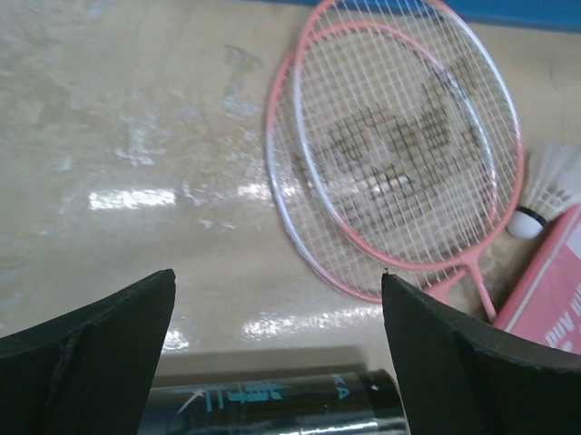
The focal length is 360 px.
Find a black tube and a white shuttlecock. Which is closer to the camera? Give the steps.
Black tube: pixel (341, 403), depth ≈ 24.1 cm
White shuttlecock: pixel (551, 189), depth ≈ 30.0 cm
Comparison: 24.1 < 30.0
Closer to the camera: black tube
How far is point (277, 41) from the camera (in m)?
0.287
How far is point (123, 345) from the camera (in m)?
0.098
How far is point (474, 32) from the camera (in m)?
0.325
